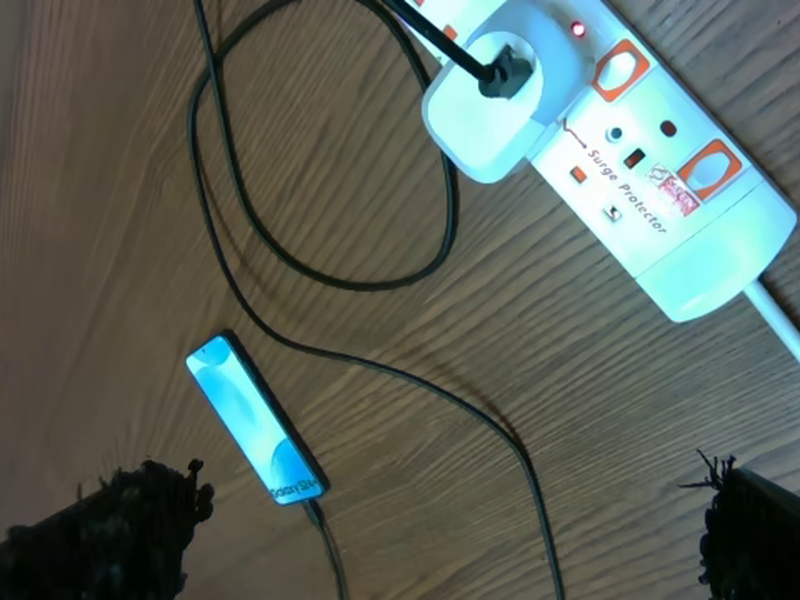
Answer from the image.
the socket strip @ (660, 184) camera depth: 8.8 inches
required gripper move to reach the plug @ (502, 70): Right by 0.6 inches, up by 2.5 inches, forward by 5.7 inches
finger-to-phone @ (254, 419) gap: 15.7 inches
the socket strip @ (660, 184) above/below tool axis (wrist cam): Up by 0.8 inches
